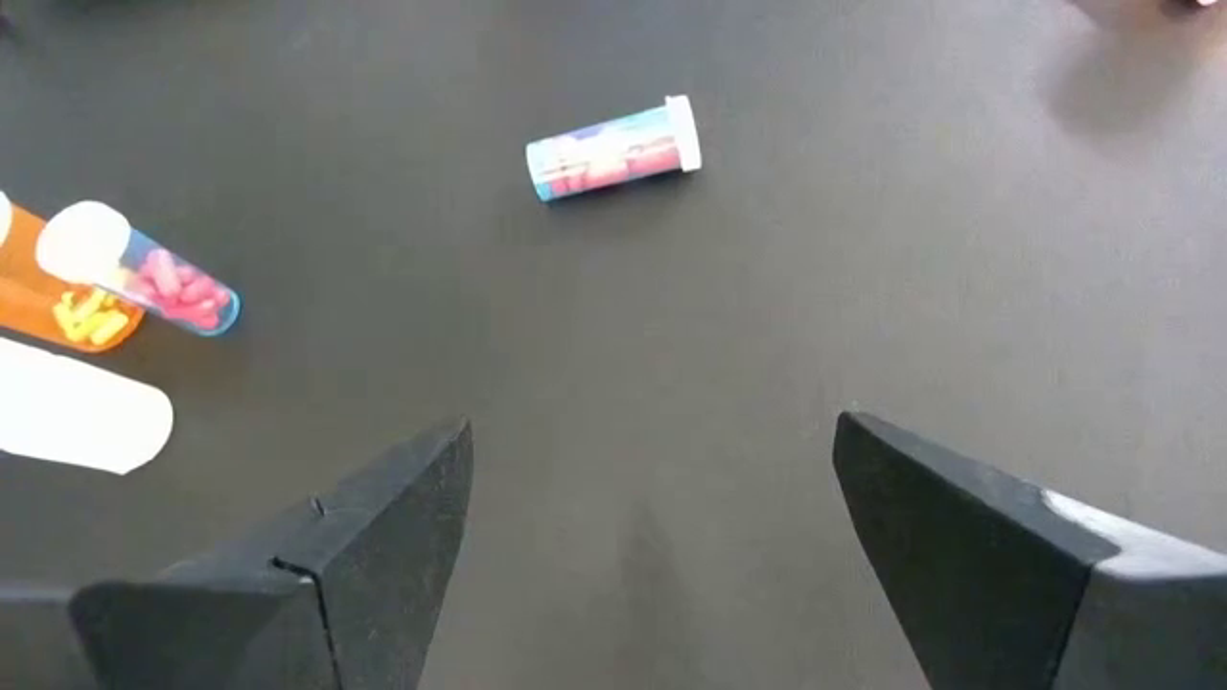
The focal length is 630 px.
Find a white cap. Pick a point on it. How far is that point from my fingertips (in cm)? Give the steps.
Where the fingertips would meet: pixel (670, 449), depth ≈ 10.9 cm
White cap: pixel (87, 232), depth ≈ 20.0 cm
Ahead = object depth - fingertip depth = 20.0 - 10.9 = 9.1 cm
Right of the fingertips ≈ -18.0 cm
Down from the fingertips ≈ -5.4 cm
Straight-line distance = √(ahead² + right² + down²) = √(9.1² + (-18.0)² + (-5.4)²) = 20.9 cm
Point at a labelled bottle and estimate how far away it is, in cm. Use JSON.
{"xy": [52, 309], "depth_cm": 23.7}
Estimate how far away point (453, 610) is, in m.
0.196
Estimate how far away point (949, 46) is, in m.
0.242
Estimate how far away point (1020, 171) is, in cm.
21.7
